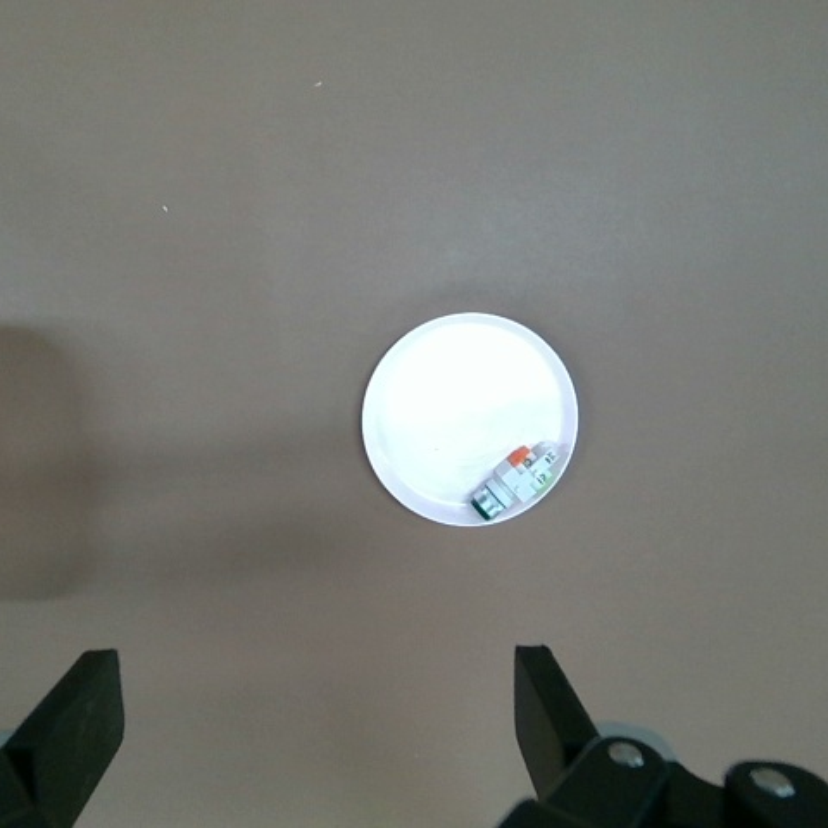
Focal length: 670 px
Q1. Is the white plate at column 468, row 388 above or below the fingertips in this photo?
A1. above

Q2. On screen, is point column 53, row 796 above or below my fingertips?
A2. below

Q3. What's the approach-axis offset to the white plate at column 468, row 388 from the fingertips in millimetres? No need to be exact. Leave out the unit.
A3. 423

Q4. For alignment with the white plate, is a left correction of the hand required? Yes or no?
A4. no

